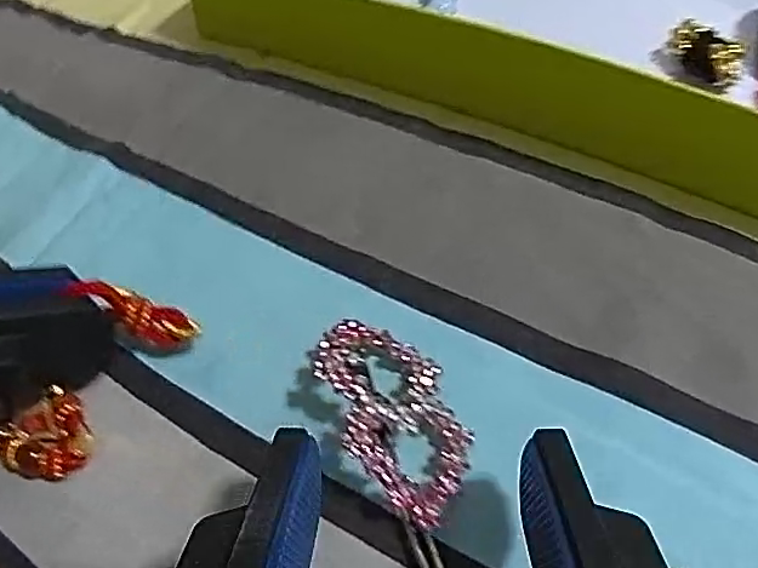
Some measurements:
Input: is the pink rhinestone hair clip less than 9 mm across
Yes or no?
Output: No
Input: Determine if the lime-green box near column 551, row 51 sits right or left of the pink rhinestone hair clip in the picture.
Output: right
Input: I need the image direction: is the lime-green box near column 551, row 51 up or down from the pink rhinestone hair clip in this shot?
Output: up
